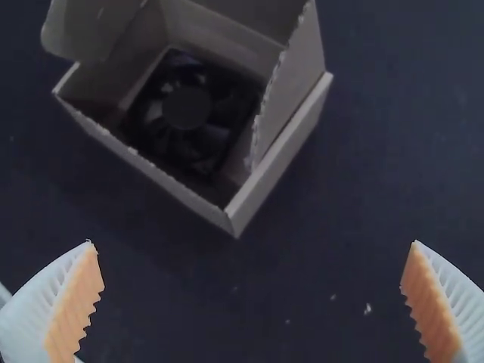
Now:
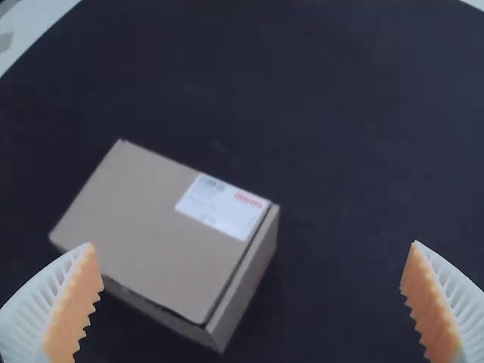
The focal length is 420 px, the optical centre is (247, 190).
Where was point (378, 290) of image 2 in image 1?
[423, 194]
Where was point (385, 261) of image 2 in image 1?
[435, 162]
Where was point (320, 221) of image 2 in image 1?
[370, 100]
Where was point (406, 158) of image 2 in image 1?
[467, 58]
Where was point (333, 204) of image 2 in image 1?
[386, 85]
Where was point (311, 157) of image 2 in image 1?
[367, 30]
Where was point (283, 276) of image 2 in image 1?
[321, 155]
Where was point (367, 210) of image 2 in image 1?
[422, 101]
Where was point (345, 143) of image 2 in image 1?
[404, 24]
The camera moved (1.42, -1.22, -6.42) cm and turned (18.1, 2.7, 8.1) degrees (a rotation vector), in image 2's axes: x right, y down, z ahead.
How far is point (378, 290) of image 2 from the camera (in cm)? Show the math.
Same point in image 1: (423, 194)
Lens distortion: too large to triangulate
Depth ≈ 40.6 cm
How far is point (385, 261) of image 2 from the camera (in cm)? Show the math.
Same point in image 1: (435, 162)
Lens distortion: too large to triangulate
Depth ≈ 42.4 cm
